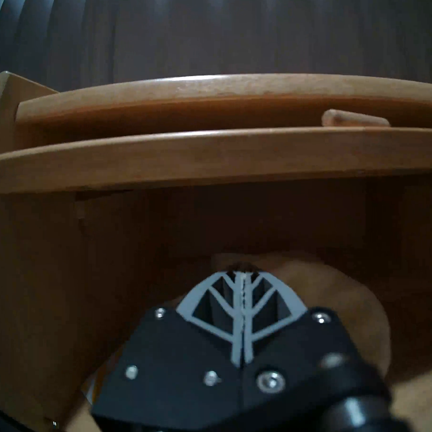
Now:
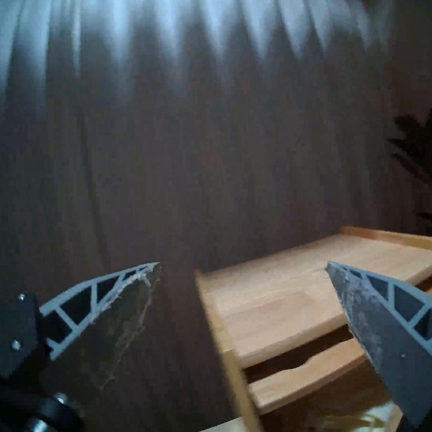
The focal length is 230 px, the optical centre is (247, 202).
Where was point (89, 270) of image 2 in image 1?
hidden
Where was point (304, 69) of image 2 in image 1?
out of view
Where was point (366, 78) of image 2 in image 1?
out of view
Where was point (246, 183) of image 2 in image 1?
hidden
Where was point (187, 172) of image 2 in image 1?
hidden
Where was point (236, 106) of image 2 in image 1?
[277, 22]
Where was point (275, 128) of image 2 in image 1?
[320, 51]
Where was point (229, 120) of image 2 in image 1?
[266, 35]
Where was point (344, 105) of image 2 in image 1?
[409, 42]
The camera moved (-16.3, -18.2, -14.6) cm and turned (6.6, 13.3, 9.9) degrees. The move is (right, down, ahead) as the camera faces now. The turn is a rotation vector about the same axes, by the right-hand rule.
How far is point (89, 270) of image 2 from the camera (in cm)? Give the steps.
Match in image 1: hidden, so can't triangulate
Depth: about 88.1 cm
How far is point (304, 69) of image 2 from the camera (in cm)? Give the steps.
Match in image 1: out of view, so can't triangulate
Depth: about 123.9 cm
